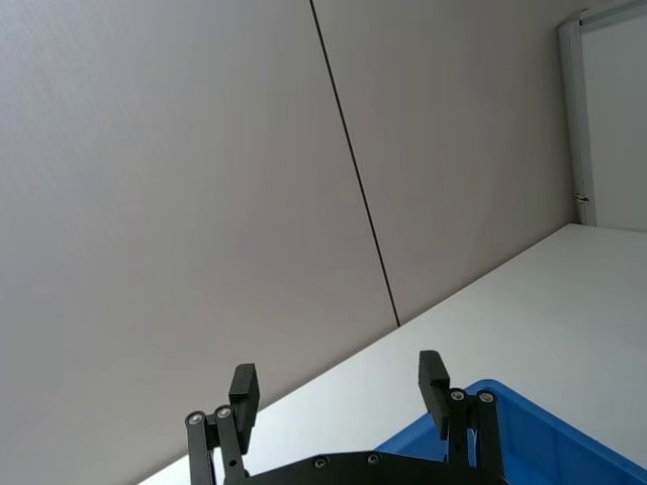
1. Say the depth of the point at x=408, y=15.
53.8 centimeters
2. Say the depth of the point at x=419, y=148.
57.7 centimeters
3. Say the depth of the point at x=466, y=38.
58.8 centimeters
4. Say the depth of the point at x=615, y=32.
60.0 centimeters
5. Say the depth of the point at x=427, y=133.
58.0 centimeters
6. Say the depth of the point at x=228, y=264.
46.7 centimeters
